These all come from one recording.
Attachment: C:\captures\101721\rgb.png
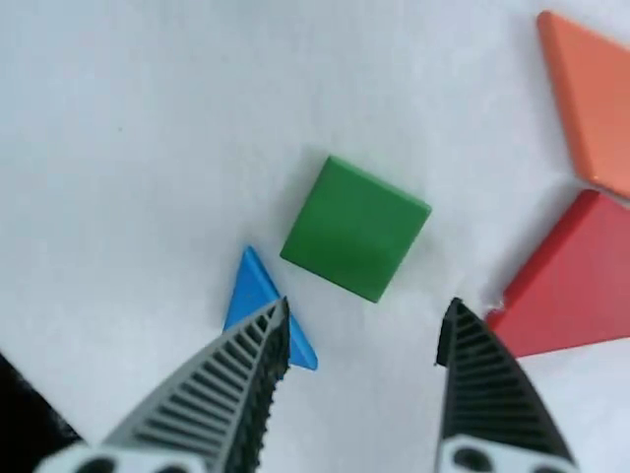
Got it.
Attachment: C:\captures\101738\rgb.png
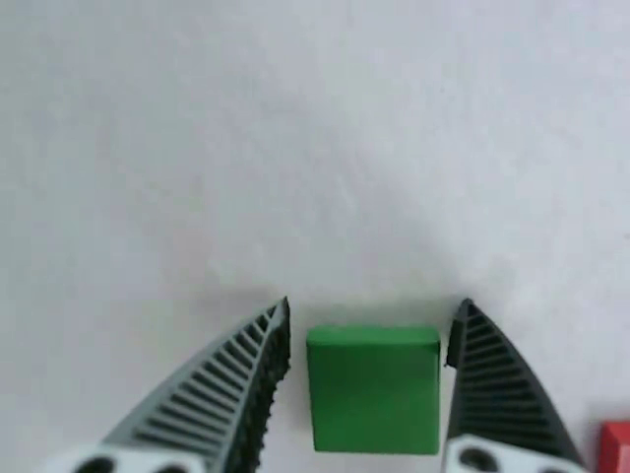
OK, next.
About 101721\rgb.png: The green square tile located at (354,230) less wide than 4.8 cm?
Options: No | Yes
Yes
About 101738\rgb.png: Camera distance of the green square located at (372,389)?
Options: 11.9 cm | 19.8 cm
11.9 cm
